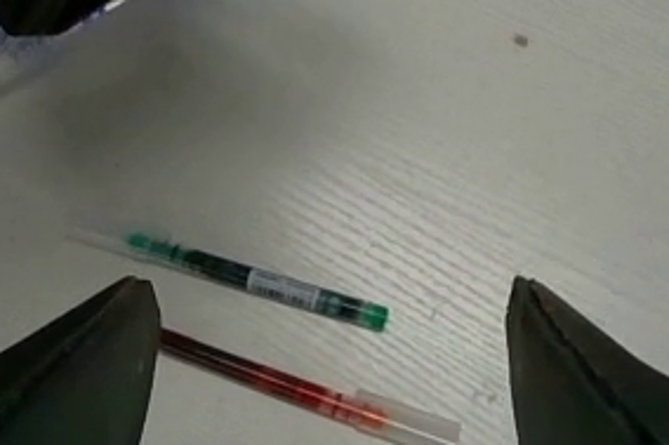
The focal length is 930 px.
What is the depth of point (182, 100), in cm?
41.1
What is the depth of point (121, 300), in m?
0.135
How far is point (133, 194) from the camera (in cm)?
40.0
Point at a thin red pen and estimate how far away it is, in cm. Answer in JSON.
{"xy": [387, 420], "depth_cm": 36.3}
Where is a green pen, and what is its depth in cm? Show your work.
Location: (147, 246)
Edge pixels: (73, 223), (388, 322)
Apparent span = √((388 − 73)² + (322 − 223)²) = 330 px
True span ≈ 14.2 cm
Depth = focal length × true span / apparent span = 930 × 14.2 / 330 = 40.0 cm
